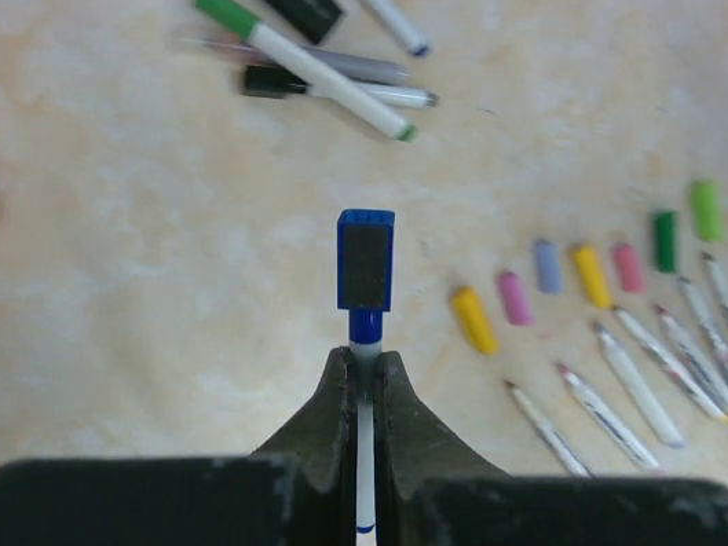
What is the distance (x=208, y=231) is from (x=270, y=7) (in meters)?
0.118

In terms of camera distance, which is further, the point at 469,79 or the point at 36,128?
the point at 469,79

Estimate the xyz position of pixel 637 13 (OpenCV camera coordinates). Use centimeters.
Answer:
(17.6, -16.7, 34.9)

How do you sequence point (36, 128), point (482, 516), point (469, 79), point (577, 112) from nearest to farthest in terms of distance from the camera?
1. point (482, 516)
2. point (36, 128)
3. point (469, 79)
4. point (577, 112)

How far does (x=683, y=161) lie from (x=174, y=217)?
0.329 meters

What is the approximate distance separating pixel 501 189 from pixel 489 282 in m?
0.056

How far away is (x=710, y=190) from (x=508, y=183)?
0.153 m

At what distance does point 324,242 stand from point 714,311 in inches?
11.23

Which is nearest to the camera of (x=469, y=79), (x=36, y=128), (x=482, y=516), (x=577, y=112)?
(x=482, y=516)

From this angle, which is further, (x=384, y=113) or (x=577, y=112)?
(x=577, y=112)

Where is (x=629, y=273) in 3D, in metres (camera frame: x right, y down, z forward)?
(0.171, 0.000, 0.344)

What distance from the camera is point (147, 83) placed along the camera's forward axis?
0.856ft

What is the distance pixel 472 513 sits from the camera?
1.25 inches

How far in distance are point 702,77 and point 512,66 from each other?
15.0cm

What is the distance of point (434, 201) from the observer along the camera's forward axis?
309 mm

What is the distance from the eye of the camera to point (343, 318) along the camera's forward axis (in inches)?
11.57

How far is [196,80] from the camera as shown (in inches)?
10.54

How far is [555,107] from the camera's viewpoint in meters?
0.331

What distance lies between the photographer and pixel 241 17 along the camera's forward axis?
0.252m

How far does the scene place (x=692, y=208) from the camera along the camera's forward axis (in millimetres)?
368

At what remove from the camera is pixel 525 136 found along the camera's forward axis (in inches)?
12.81

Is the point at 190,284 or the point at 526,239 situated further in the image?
the point at 526,239

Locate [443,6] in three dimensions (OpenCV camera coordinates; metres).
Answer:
(0.045, -0.150, 0.307)
